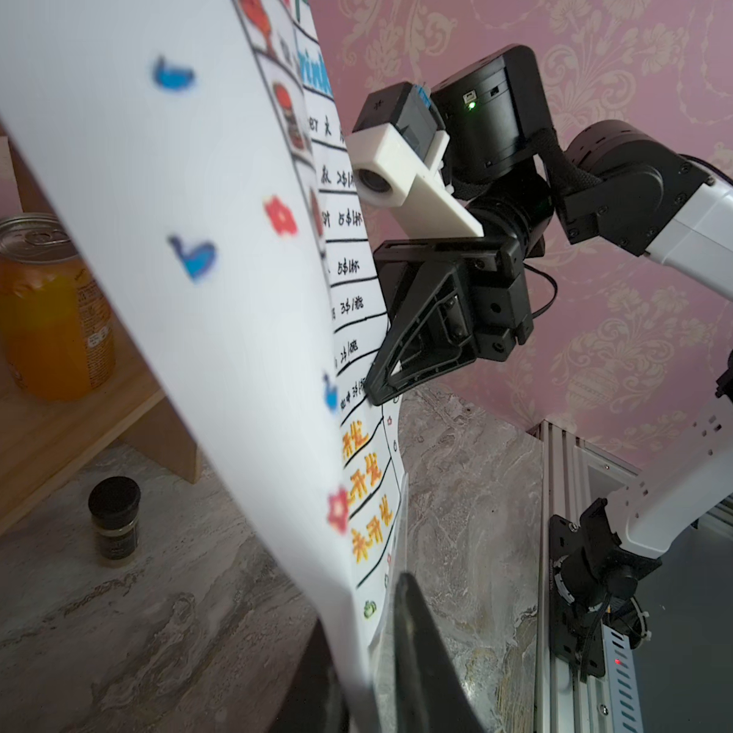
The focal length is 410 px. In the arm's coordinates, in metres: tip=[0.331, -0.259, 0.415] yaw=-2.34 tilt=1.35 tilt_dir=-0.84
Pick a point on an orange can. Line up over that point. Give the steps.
Orange can: at (47, 301)
Going straight down, the gripper lands: below the image
Gap right in the image ≈ -0.180 m
Gap up in the image ≈ 0.172 m
Image right, in the arm's axes = (cos(yaw), sin(yaw)) = (cos(-2.34), sin(-2.34)) = (-0.696, -0.718)
Image up, in the arm's axes = (-sin(yaw), cos(yaw)) = (0.718, -0.696)
Move = gap right · image right + gap up · image up = -0.180 · (-0.696, -0.718) + 0.172 · (0.718, -0.696) = (0.249, 0.010) m
New position = tip + move = (0.331, -0.259) + (0.249, 0.010) = (0.580, -0.249) m
Distance to move = √(0.249² + 0.010²) = 0.249 m
Lined up already (within 0.02 m)? 0.249 ≥ 0.02, so no
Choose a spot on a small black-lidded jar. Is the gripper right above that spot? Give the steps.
Small black-lidded jar: at (112, 502)
Going straight down, the gripper lands: below the image
Gap right in the image ≈ -0.159 m
Gap up in the image ≈ 0.170 m
Image right, in the arm's axes = (cos(yaw), sin(yaw)) = (cos(-2.34), sin(-2.34)) = (-0.696, -0.718)
Image up, in the arm's axes = (-sin(yaw), cos(yaw)) = (0.718, -0.696)
Move = gap right · image right + gap up · image up = -0.159 · (-0.696, -0.718) + 0.170 · (0.718, -0.696) = (0.233, -0.004) m
New position = tip + move = (0.331, -0.259) + (0.233, -0.004) = (0.564, -0.263) m
Distance to move = √(0.233² + (-0.004)²) = 0.233 m
Lined up (within 0.02 m)? 0.233 ≥ 0.02, so no
